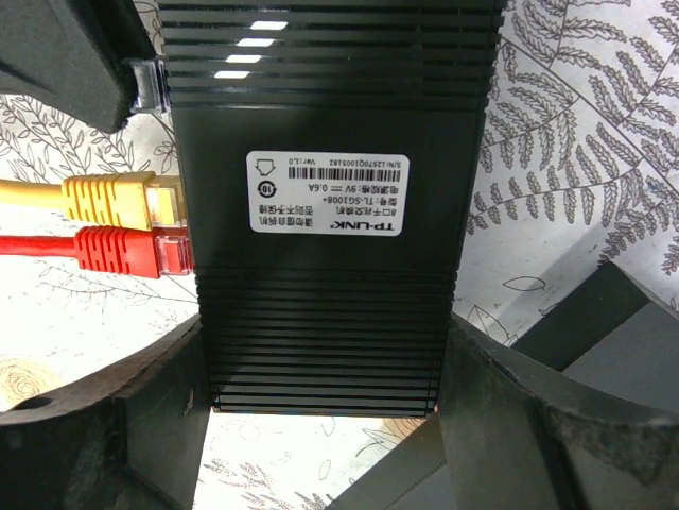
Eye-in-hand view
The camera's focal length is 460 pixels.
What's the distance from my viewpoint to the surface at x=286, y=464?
1.9 in

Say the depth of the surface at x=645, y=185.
5.1 in

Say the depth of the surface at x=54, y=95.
3.8 in

